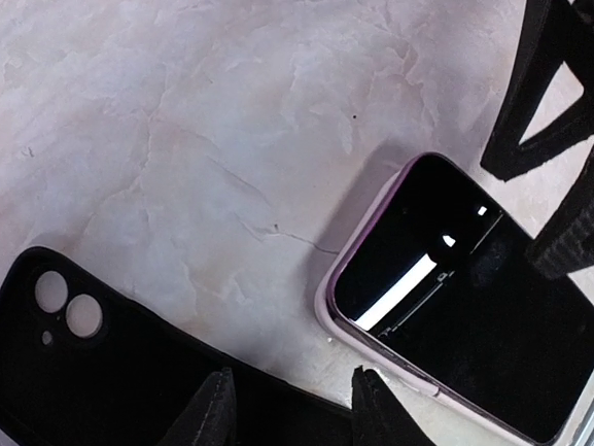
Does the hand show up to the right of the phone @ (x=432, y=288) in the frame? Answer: no
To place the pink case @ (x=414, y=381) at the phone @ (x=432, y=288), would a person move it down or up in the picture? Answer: up
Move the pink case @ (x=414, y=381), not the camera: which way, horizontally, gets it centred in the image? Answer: left
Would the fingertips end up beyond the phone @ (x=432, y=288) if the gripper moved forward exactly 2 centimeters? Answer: no
